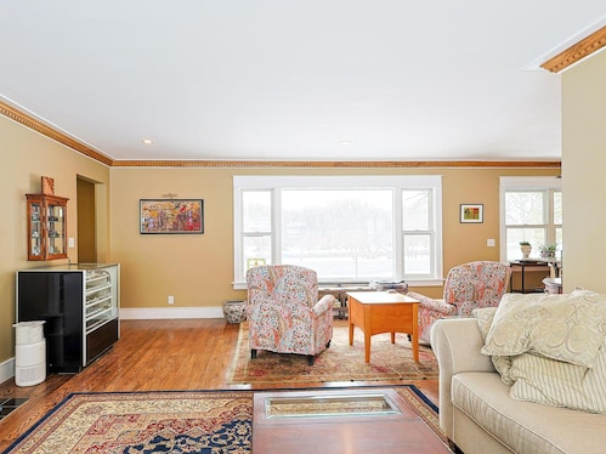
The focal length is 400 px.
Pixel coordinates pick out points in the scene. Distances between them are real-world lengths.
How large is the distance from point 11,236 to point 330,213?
4349 millimetres

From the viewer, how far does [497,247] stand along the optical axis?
21.7 feet

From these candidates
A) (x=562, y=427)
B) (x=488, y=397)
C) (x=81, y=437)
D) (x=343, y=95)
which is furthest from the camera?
(x=343, y=95)

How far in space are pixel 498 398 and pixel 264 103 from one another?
2.78 meters

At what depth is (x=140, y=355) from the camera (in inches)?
160

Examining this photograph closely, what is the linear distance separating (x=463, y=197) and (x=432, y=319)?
117 inches

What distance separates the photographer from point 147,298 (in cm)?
587

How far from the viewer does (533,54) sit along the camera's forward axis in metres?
2.75

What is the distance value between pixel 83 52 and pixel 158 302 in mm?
4215

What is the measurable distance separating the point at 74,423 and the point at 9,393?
976 millimetres

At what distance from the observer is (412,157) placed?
6.14 metres

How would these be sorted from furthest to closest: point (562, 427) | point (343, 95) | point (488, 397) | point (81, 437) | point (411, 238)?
point (411, 238) → point (343, 95) → point (81, 437) → point (488, 397) → point (562, 427)

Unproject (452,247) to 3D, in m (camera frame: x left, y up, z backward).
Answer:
(-2.36, -0.33, -6.51)

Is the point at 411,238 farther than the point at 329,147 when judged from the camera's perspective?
Yes

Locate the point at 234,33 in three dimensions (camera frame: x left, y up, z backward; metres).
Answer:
(0.40, 1.11, -2.28)

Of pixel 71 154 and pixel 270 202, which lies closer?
pixel 71 154

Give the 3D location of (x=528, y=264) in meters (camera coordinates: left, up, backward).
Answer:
(-3.44, -0.58, -6.35)

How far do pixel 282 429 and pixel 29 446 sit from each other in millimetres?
1710

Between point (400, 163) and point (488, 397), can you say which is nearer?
point (488, 397)

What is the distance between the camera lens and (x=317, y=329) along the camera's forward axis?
3897mm

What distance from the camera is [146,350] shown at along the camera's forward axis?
4.24 m

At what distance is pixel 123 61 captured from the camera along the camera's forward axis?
257cm

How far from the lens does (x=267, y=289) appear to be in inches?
154
